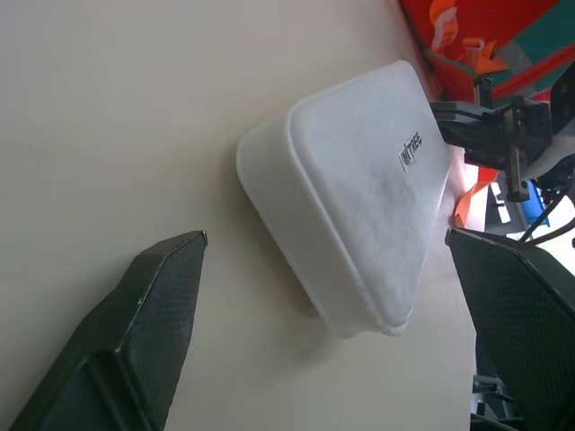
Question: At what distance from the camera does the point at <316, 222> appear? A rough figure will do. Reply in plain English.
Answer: In this image, the depth of the point at <316, 222> is roughly 98 millimetres.

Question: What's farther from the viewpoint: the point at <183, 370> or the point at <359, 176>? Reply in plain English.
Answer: Checking the point at <183, 370> against the point at <359, 176>, the farther from the camera turns out to be the point at <359, 176>.

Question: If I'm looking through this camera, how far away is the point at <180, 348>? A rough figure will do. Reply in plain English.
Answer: Seen from the camera, the point at <180, 348> lies at a depth of 78 millimetres.

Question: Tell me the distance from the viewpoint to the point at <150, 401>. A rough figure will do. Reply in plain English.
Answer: In this image, the depth of the point at <150, 401> is roughly 62 millimetres.

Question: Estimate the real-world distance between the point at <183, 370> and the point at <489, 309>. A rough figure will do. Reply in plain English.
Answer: The segment joining the point at <183, 370> and the point at <489, 309> has a length of 77 millimetres.

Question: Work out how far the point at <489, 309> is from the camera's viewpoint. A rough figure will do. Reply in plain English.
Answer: Along the camera's viewing axis, the point at <489, 309> is 81 millimetres out.

